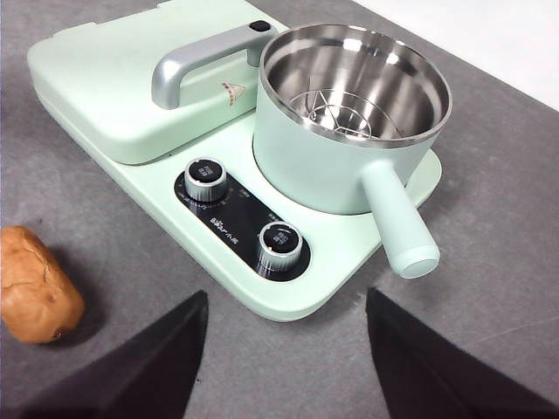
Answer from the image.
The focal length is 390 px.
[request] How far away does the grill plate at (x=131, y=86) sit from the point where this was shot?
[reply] 0.348 m, roughly.
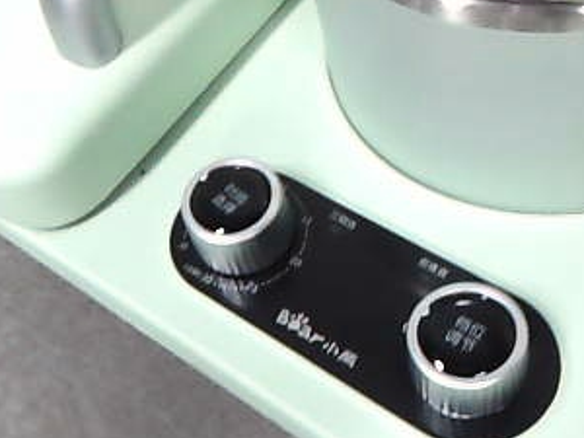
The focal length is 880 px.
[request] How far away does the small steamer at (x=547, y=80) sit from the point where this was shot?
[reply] 0.227 m, roughly.
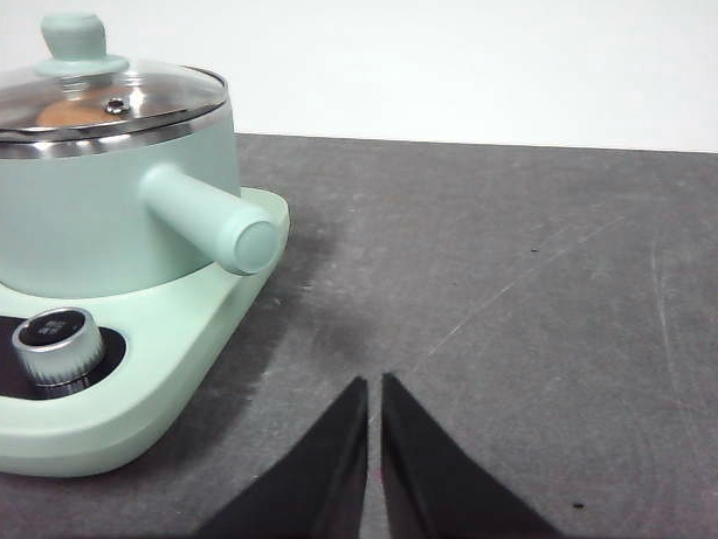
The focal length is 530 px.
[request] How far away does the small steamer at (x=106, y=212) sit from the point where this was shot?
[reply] 0.270 m, roughly.
